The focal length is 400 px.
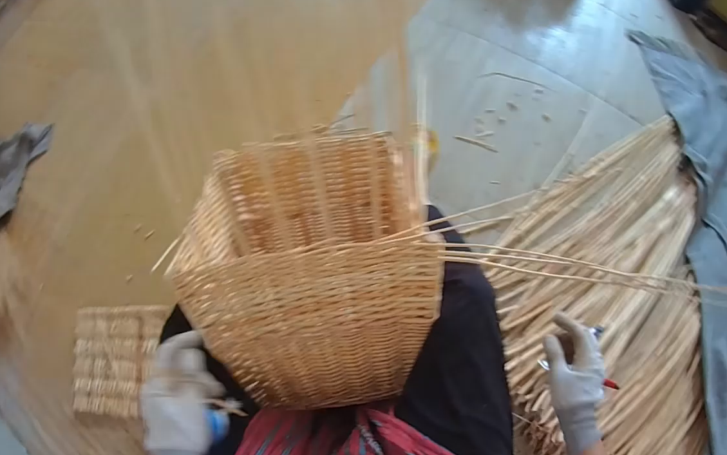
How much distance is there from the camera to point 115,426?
29.15 inches

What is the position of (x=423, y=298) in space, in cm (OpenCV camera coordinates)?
(7.6, 8.9, 49.3)

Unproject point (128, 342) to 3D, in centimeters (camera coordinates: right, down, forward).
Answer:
(-58.3, 25.9, 82.2)

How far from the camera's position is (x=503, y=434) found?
0.44 meters

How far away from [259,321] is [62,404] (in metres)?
0.78

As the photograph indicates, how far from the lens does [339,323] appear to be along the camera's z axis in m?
0.51

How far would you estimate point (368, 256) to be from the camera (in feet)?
1.45

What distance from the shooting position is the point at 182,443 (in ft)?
1.00

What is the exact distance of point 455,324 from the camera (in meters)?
0.49

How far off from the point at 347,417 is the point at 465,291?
32.9 cm

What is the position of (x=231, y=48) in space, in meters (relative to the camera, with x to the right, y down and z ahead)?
(-0.464, -0.647, 1.254)

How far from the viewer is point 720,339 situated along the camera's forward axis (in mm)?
684

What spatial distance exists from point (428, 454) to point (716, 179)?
115.3cm

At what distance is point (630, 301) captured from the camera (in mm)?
766

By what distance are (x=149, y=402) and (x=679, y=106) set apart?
60.32 inches

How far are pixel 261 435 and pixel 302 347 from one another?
0.14 meters

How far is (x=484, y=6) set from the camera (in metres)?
1.11
